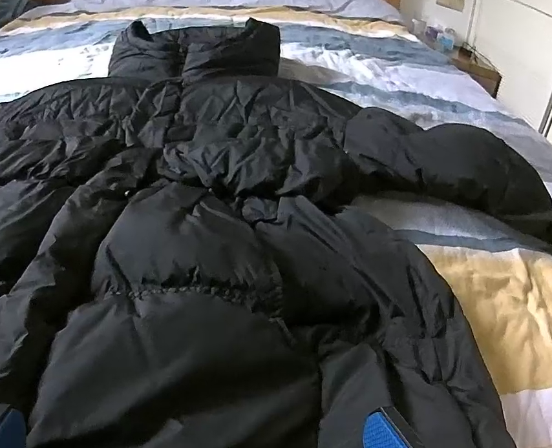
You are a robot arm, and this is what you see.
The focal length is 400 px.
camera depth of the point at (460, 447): 18.2 cm
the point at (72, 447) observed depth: 15.9 cm
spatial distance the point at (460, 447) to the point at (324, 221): 21.6 cm
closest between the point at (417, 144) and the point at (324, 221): The point at (324, 221)
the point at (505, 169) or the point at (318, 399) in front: The point at (318, 399)
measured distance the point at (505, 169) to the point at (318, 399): 36.8 cm
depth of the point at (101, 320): 21.7 cm
